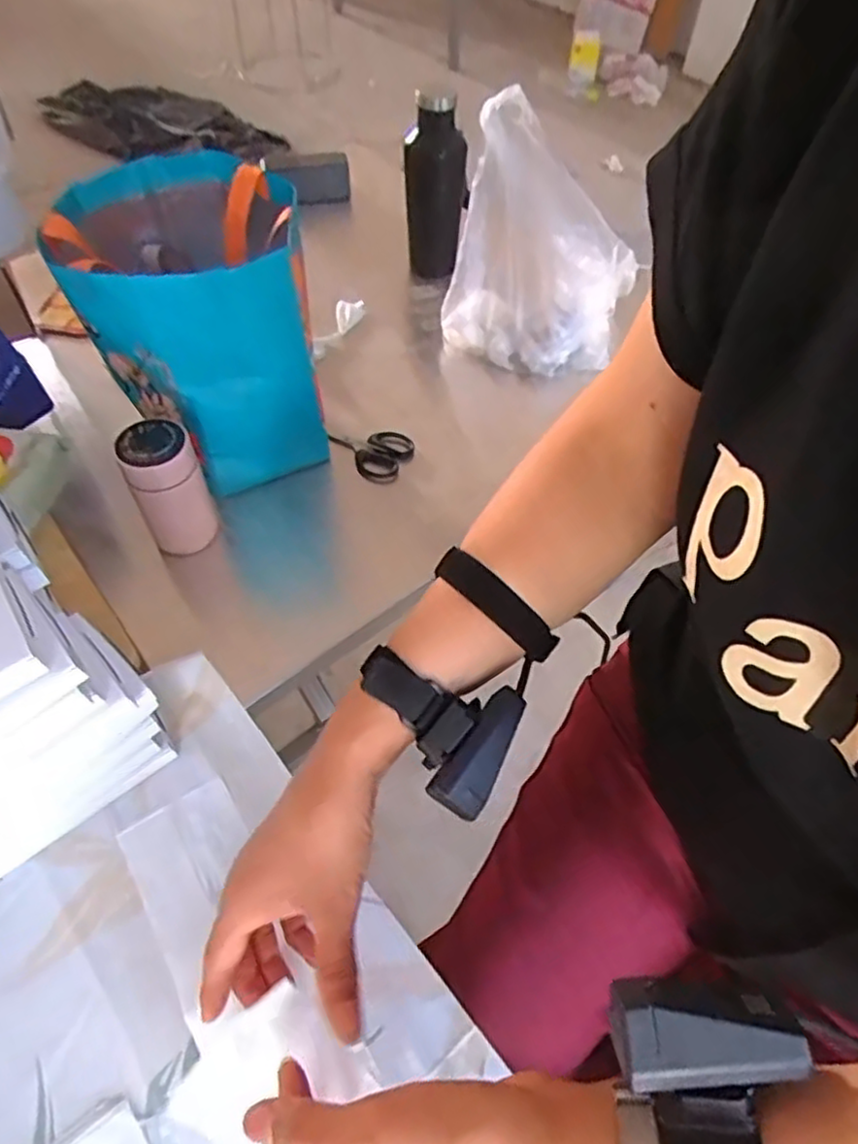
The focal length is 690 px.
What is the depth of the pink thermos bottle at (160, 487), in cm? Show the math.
Edges: (141, 420), (198, 553)
Physical size ≈ 13.4 cm
Apparent size = √((198 − 141)² + (553 − 420)²) = 145 px
Distance from the camera = focal length × physical size / apparent size = 690 × 13.4 / 145 = 63.8 cm
